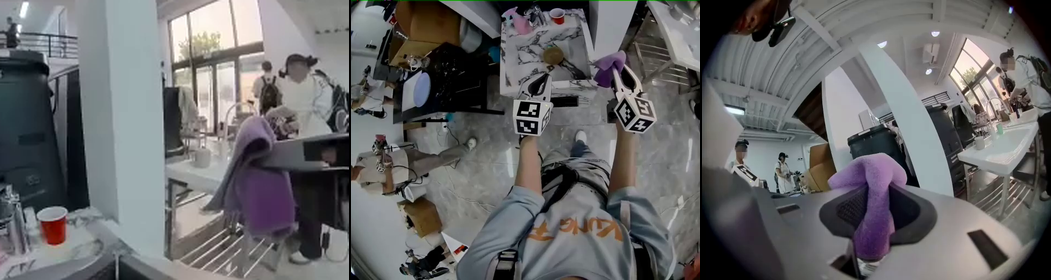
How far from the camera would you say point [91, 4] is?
Measured from the camera, point [91, 4] is 586 mm away.
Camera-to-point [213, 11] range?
From the viewpoint of this photo, point [213, 11] is 5234 mm away.
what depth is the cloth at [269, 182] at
The cloth at [269, 182] has a depth from the camera of 215 mm.
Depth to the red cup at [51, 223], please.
The red cup at [51, 223] lies at roughly 372 mm from the camera.
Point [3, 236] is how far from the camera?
Seen from the camera, point [3, 236] lies at a depth of 334 mm.
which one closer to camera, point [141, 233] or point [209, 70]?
Of the two, point [141, 233] and point [209, 70], the one nearest the camera is point [141, 233].
